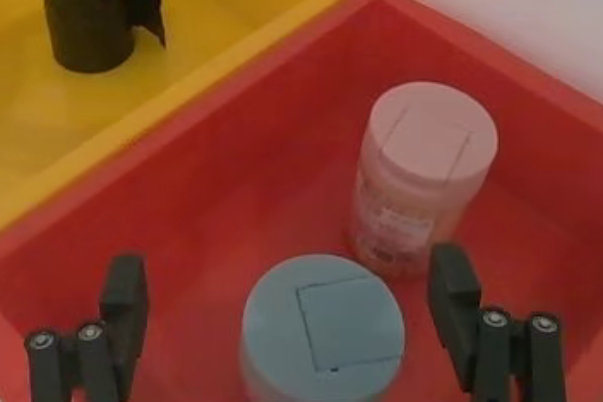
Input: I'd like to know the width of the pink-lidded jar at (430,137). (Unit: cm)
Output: Side to side, the width of the pink-lidded jar at (430,137) is about 4.6 cm.
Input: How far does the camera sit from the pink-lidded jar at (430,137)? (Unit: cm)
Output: The estimated depth of the pink-lidded jar at (430,137) from the camera is 25.6 cm.
